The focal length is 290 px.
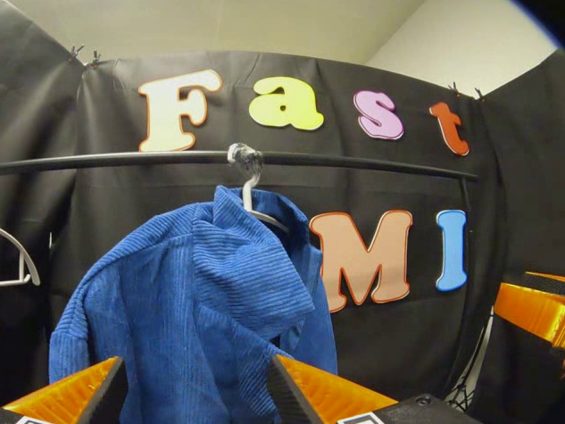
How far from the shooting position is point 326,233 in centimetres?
73.5

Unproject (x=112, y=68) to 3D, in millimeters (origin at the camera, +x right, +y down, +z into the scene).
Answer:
(-527, -585, 737)

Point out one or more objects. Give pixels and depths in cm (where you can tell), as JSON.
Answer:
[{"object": "blue corduroy jacket", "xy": [195, 332], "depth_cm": 17.8}, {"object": "white hanger", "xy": [248, 193]}, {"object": "black rail", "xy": [124, 161], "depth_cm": 27.2}]

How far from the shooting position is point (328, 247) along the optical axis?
28.63 inches

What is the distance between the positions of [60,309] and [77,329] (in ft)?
2.16

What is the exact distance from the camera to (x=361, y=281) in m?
0.73

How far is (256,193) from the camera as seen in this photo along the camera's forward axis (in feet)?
1.09

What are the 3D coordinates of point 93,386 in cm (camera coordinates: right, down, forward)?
(-7.8, 9.1, 8.4)

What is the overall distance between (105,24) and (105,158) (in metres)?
1.53

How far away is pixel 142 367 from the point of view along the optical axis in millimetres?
159

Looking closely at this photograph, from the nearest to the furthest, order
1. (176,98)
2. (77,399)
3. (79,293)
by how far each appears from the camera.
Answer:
(77,399) < (79,293) < (176,98)

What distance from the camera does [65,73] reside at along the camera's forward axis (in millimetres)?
613

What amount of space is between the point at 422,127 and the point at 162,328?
108.9 centimetres

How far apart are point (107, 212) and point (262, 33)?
148.4cm

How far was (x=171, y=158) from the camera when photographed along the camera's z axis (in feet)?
0.96

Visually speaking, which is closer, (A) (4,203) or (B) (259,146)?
(A) (4,203)

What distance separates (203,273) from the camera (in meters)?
0.19

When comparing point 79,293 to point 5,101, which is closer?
point 79,293
